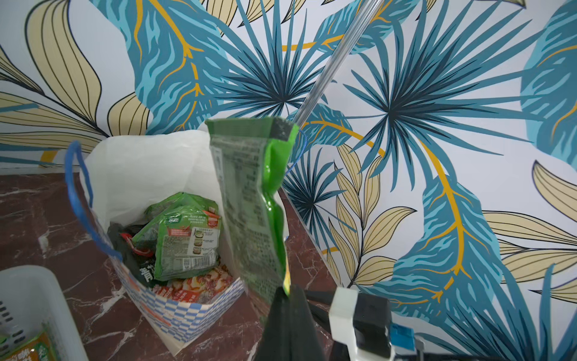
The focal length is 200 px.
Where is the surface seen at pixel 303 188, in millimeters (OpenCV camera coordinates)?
(66, 35, 854)

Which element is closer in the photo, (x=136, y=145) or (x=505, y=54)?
(x=136, y=145)

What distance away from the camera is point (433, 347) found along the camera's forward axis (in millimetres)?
564

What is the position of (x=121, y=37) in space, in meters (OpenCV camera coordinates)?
(-0.315, -0.252, 0.381)

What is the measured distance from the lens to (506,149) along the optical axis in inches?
16.99

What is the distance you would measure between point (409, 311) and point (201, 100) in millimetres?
830

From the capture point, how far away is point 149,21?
387 millimetres

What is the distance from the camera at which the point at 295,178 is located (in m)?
0.89

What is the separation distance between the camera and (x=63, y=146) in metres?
0.46

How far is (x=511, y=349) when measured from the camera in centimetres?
45.7

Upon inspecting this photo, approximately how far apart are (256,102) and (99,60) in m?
0.38

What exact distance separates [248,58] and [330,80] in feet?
1.04

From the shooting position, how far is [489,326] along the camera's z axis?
47.9cm

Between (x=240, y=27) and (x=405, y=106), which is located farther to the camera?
(x=405, y=106)

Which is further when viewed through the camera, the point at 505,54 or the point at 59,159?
the point at 59,159

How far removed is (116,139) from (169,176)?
16.2cm

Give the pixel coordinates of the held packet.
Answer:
[249,203]

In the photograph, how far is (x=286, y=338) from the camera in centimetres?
6.4
